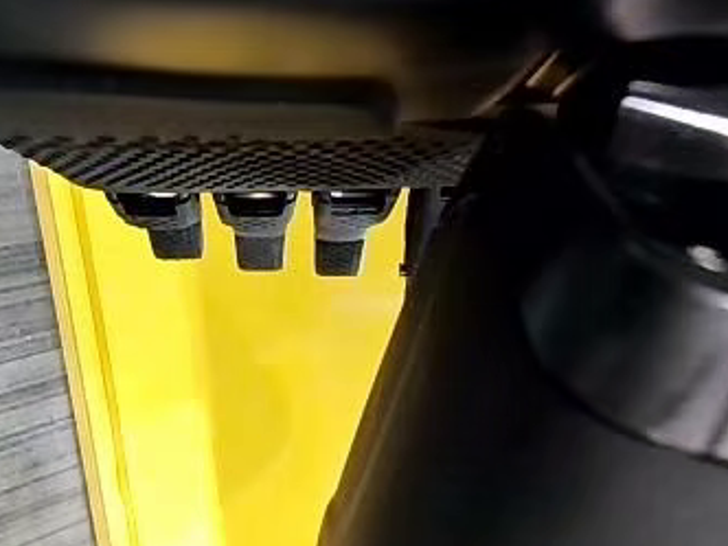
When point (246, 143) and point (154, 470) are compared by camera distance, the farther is point (154, 470).
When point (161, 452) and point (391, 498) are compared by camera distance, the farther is point (161, 452).
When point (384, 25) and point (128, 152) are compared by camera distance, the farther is point (128, 152).
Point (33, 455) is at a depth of 608 mm.
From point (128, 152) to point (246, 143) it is 18 mm.
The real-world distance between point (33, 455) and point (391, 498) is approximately 637 mm.
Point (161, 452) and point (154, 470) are 14 mm apart.
